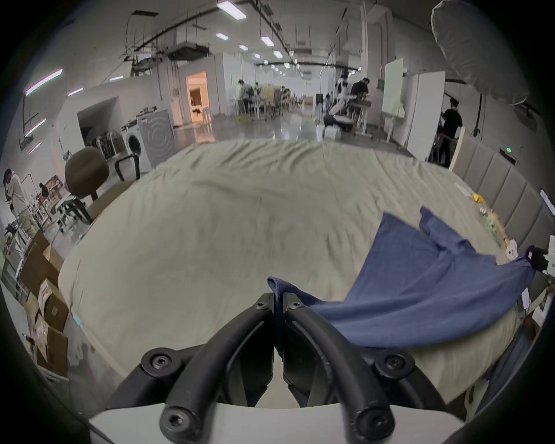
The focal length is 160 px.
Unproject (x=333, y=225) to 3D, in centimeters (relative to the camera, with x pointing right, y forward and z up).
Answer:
(12.1, 34.6, -0.5)

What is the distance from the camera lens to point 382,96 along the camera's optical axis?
3420mm

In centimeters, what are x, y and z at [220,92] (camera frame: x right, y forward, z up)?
(-224.5, 493.5, 513.1)

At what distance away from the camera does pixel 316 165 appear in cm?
55.4

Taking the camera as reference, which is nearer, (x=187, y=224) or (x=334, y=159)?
(x=187, y=224)

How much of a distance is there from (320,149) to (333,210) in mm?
426

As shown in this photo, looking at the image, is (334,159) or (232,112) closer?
(334,159)

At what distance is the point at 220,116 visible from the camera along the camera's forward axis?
424.4cm

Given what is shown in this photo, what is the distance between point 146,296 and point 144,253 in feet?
0.338

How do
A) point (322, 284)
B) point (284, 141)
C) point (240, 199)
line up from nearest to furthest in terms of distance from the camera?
point (322, 284) < point (240, 199) < point (284, 141)

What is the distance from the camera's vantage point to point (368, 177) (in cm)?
51.8

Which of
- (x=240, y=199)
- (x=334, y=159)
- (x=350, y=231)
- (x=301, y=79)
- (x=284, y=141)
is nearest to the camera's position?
(x=350, y=231)

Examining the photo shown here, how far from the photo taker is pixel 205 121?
3.877 m

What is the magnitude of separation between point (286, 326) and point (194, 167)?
60.8cm

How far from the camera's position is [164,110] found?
161.3cm

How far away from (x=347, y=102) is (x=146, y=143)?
3964 millimetres

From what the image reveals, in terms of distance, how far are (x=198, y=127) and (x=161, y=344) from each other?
4488 millimetres

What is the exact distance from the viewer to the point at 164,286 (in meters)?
0.231

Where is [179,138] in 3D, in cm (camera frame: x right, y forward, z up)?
(-207.2, 279.3, 179.4)

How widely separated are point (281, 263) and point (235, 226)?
12.7 cm

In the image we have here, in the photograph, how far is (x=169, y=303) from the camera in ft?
0.693

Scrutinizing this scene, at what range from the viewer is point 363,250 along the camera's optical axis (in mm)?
299

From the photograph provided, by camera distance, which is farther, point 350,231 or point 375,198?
point 375,198
